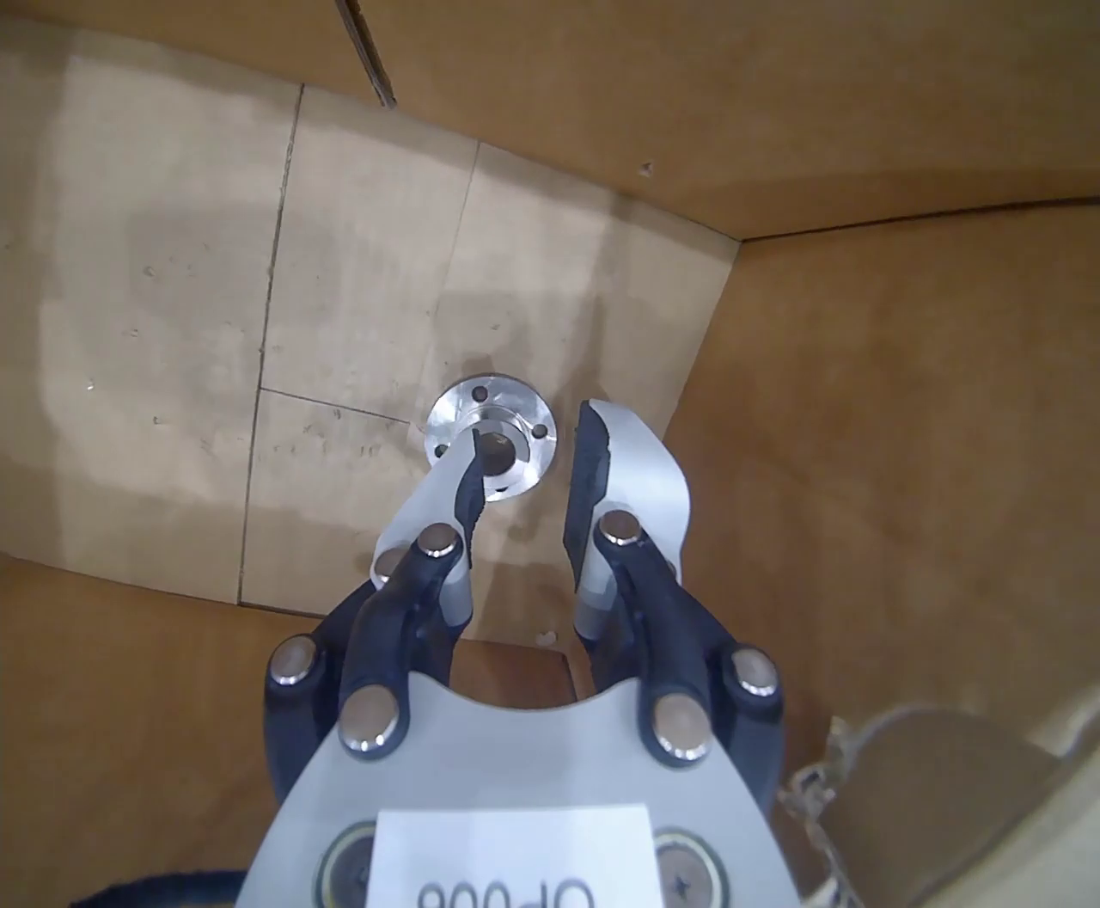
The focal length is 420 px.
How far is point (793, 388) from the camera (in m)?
0.126
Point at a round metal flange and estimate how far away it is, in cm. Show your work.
Pixel: (520, 401)
Edges: (437, 400), (549, 466)
Apparent size = √((549 − 437)² + (466 − 400)²) = 130 px
Physical size ≈ 5.5 cm
Depth = focal length × physical size / apparent size = 420 × 5.5 / 130 = 17.8 cm
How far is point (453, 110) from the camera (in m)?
0.127
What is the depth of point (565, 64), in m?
0.088
